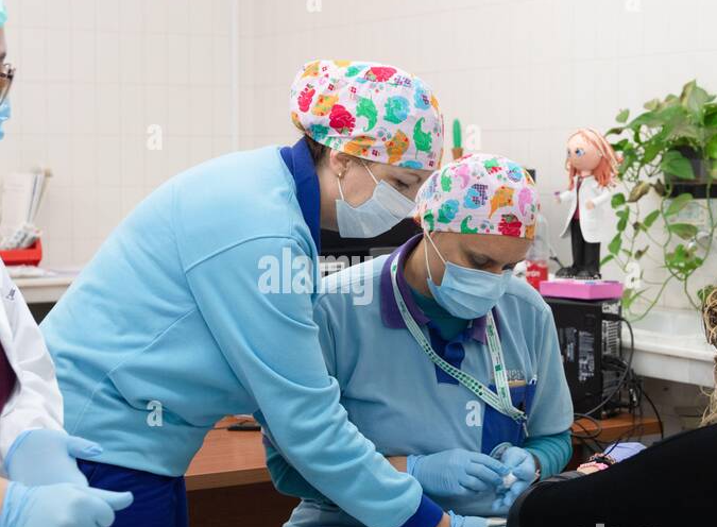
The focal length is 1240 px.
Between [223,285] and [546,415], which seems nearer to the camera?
[223,285]

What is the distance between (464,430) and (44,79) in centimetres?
366

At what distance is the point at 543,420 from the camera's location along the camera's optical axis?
2.64 metres

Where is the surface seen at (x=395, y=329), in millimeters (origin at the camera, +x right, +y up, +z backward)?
(75, -135, -2508)

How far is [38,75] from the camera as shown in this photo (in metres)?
5.57

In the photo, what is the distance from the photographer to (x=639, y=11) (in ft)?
14.1

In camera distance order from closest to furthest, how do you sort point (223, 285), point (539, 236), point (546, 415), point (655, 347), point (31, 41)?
point (223, 285) → point (546, 415) → point (655, 347) → point (539, 236) → point (31, 41)

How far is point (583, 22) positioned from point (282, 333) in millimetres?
2761

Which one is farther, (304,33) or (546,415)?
(304,33)

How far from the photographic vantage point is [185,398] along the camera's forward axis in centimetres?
223

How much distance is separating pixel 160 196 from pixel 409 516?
0.74 metres

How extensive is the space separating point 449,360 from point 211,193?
0.65 metres

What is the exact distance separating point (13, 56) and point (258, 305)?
3797 mm

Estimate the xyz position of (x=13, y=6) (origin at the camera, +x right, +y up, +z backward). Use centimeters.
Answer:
(-153, 113, -550)

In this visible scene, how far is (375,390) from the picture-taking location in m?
2.49

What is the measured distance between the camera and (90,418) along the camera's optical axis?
2.25 metres

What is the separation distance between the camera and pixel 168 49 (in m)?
5.93

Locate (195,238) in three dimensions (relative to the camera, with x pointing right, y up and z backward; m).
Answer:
(-0.28, 0.04, -2.14)

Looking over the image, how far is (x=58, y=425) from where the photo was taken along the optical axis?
1756mm

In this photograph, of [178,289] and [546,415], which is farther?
[546,415]

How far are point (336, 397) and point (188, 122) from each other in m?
4.05

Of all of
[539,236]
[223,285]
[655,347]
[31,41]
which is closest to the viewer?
[223,285]

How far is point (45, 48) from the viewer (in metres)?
5.58
